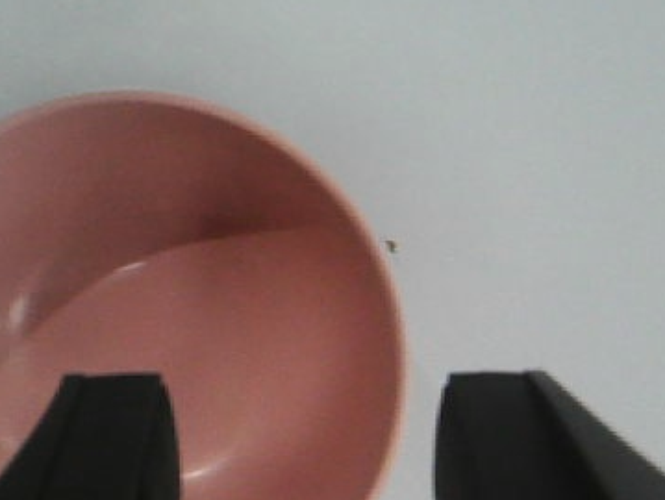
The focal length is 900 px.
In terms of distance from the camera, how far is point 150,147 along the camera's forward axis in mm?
239

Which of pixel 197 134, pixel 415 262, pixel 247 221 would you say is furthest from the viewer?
pixel 415 262

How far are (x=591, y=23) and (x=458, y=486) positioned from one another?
227mm

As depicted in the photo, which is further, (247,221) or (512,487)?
(247,221)

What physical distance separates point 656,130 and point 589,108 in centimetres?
2.2

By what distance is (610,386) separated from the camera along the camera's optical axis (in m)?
0.287

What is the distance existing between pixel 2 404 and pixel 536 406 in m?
0.194

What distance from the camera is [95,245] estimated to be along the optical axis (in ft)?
0.859

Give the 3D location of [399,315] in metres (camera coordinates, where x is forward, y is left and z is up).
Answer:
(0.220, -0.016, -0.016)

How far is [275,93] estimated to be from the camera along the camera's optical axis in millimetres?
282

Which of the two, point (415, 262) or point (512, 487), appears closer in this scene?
point (512, 487)

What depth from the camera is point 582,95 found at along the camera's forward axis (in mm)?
292

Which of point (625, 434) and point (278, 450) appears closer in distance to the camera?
point (278, 450)

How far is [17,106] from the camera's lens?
0.274 metres

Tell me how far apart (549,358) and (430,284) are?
43mm

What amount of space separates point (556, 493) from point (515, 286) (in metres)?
0.199

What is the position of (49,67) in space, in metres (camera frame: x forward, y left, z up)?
(0.276, 0.088, 0.056)

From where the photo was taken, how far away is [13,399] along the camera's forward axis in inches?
10.12

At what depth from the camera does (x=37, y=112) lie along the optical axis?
232 millimetres

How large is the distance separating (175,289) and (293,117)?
6.6cm

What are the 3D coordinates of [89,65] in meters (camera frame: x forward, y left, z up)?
(0.277, 0.075, 0.057)

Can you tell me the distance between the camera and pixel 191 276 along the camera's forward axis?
0.261 meters

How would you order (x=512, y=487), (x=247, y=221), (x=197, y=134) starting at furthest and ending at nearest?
(x=247, y=221) > (x=197, y=134) > (x=512, y=487)
